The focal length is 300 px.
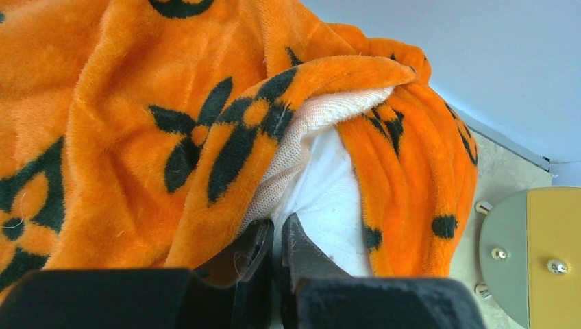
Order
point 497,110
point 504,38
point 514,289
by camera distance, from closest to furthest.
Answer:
point 504,38, point 514,289, point 497,110

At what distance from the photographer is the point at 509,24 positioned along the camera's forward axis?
1.172 ft

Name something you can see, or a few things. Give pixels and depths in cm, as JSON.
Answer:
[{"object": "pillow", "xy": [322, 195], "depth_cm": 15.1}]

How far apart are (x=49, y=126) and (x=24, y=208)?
0.138 ft

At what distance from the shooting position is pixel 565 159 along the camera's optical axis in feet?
2.217

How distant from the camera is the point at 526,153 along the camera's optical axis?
0.652m

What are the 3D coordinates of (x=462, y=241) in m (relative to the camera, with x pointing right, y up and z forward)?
(0.308, -0.136, 0.536)

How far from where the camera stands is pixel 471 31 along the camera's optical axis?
0.382 meters

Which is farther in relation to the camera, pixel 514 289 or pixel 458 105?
pixel 458 105

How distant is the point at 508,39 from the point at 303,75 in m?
0.390

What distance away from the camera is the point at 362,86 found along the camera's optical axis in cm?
15.7

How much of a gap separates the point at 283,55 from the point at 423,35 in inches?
12.92

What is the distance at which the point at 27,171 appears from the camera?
144 millimetres

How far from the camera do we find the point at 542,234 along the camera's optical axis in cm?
44.2

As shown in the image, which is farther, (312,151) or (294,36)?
(294,36)

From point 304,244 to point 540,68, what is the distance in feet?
1.648

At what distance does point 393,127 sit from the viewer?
0.174 meters

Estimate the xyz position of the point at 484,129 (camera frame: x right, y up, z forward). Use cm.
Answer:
(38.1, 7.5, 58.7)
